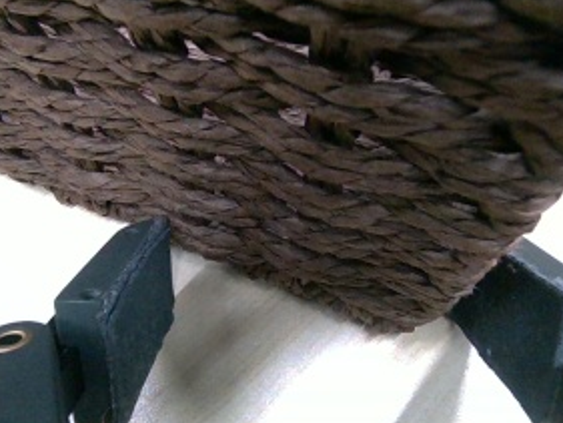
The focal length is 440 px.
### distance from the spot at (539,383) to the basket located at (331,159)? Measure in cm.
Roughly 4.9 centimeters in a straight line.

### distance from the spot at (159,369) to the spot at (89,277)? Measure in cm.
Roughly 4.2 centimeters in a straight line.

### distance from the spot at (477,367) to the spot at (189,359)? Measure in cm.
Roughly 6.7 centimeters in a straight line.

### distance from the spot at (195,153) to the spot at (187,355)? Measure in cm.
Roughly 5.3 centimeters in a straight line.

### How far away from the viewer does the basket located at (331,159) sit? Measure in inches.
It's 2.3 inches away.

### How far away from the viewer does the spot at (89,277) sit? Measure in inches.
It's 2.6 inches away.

